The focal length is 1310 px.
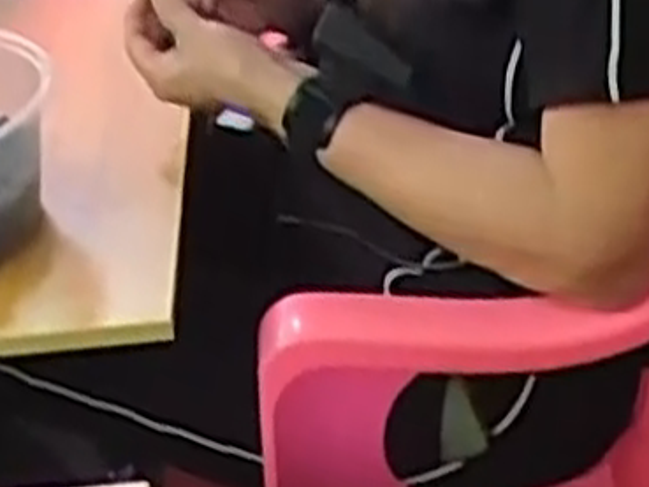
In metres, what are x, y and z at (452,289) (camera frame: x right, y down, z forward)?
(0.080, 0.028, 0.813)

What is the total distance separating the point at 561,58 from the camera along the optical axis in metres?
0.838

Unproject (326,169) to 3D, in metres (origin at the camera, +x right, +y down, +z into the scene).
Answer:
(0.001, -0.047, 0.842)

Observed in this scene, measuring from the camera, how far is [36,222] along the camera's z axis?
2.646ft

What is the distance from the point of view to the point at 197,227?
995mm

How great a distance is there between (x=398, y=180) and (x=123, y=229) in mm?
179

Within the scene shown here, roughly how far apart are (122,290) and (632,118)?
1.048ft

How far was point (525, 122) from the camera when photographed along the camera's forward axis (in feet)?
2.679

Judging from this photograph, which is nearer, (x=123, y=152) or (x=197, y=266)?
(x=123, y=152)

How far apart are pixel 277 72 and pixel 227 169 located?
112mm

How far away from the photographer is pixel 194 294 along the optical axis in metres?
1.037

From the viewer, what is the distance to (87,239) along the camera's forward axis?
2.711 ft

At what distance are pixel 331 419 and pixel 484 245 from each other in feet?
0.466

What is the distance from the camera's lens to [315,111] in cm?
83.1

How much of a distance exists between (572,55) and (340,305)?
223 mm

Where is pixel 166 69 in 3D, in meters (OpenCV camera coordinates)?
(-0.106, -0.116, 0.875)

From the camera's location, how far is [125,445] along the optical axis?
0.904 m

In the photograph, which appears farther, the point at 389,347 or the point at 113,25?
the point at 113,25

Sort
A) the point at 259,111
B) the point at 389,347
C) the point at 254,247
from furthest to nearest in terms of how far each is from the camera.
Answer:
the point at 254,247, the point at 259,111, the point at 389,347

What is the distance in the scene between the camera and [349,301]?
782mm

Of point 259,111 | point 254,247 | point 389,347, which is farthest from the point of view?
point 254,247

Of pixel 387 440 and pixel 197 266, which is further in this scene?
pixel 197 266

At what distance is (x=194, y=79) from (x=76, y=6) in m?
0.118
